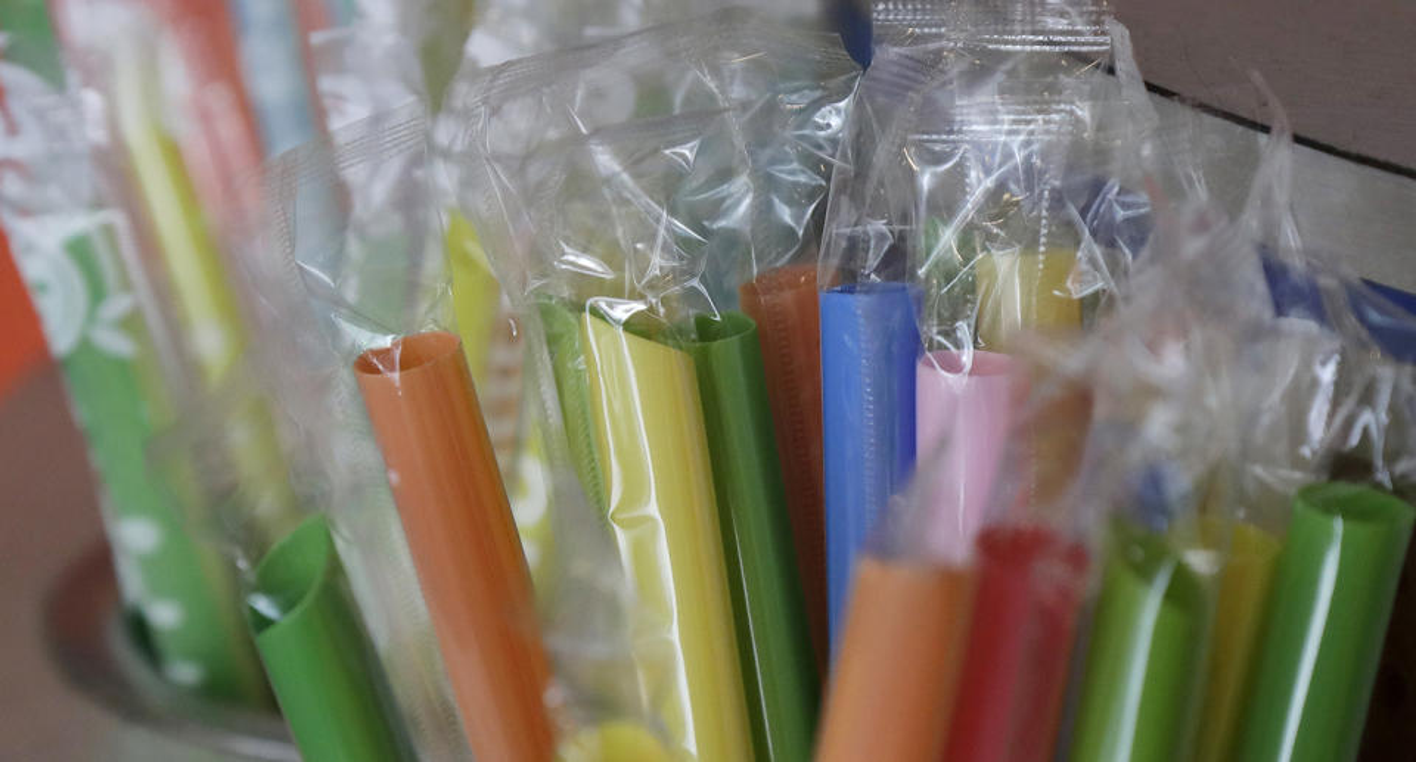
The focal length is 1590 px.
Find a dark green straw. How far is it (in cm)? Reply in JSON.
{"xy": [319, 652], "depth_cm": 19.4}
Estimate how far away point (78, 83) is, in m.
0.241
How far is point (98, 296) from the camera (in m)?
0.250
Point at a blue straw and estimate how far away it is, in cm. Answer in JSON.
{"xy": [863, 416], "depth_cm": 20.2}
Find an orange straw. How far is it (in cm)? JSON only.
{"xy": [797, 417], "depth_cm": 22.7}
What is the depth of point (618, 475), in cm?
20.6
